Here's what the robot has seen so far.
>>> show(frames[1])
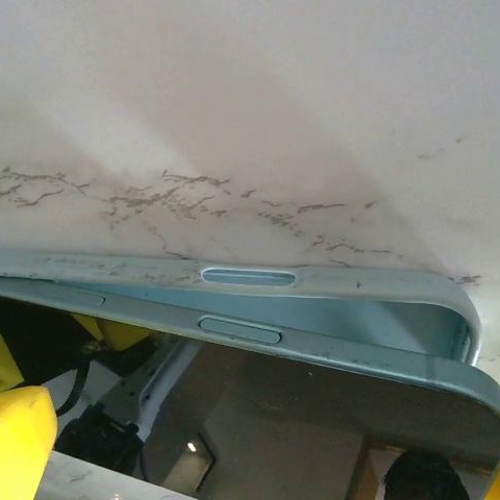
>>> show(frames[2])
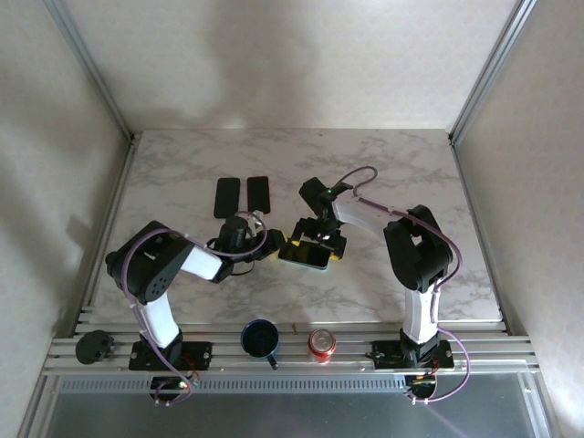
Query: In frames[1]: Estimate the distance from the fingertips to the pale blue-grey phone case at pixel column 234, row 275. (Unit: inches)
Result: About 1.3 inches
